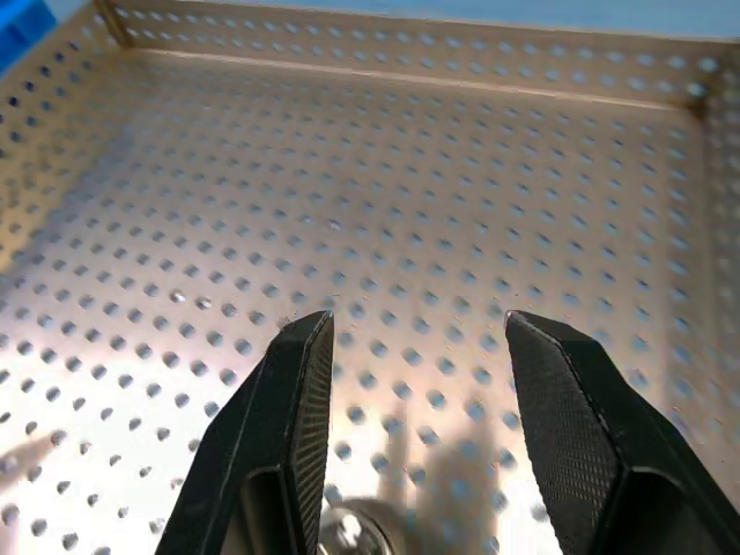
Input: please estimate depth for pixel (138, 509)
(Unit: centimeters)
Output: 17.8 centimeters
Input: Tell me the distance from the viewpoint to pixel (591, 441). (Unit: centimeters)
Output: 6.5 centimeters
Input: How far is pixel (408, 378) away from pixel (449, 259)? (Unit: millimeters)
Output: 64 millimeters
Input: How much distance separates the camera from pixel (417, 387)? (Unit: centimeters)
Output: 19.6 centimeters
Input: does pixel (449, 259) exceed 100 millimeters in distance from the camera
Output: Yes
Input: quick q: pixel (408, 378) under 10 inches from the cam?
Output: Yes
